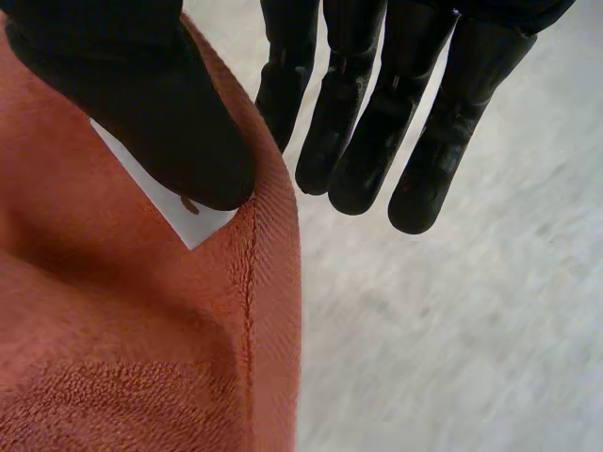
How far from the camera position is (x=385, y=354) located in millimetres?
538

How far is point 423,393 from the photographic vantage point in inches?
20.44

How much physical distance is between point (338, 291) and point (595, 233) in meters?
0.40

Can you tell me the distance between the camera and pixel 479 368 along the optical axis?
1.721 feet

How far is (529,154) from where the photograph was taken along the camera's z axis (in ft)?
1.99

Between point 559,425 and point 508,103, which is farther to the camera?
point 508,103

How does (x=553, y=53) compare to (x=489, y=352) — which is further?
(x=553, y=53)

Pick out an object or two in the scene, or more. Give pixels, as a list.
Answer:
- towel (112, 330)
- small white sewn-in label (184, 216)

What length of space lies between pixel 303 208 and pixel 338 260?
0.10m

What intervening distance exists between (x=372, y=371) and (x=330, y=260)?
0.571ft

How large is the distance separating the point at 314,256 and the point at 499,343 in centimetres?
29.8

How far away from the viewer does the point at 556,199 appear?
578mm

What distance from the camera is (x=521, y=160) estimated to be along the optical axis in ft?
1.98

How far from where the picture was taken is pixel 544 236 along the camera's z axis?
1.858ft

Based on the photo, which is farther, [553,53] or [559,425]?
[553,53]

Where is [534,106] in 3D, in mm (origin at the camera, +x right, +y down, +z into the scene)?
(404, -199, 628)

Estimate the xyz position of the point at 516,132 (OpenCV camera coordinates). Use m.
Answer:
(0.368, -0.153, 0.619)

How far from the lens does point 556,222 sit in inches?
22.39
